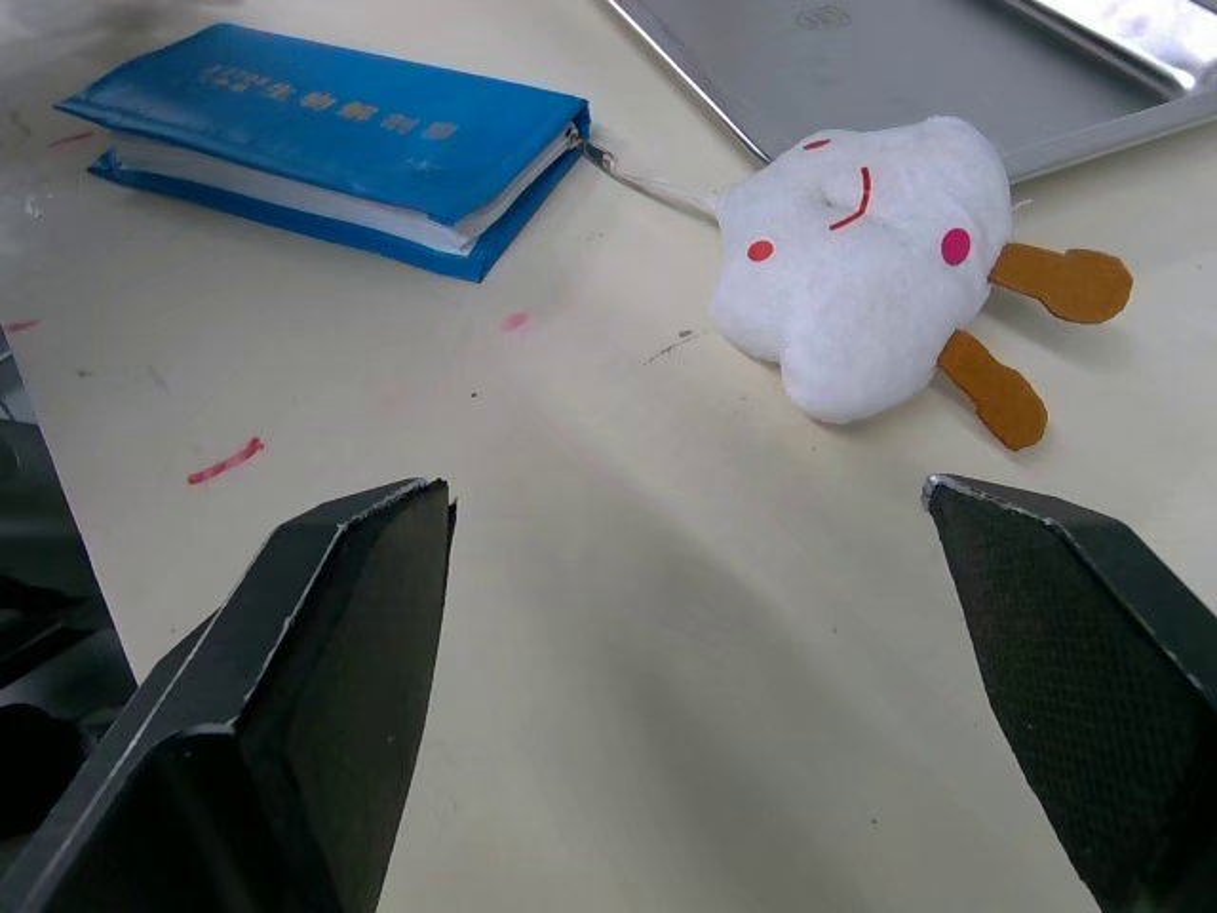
[INFO] the pack seen at (322, 141) longest visible dimension: 17.9cm
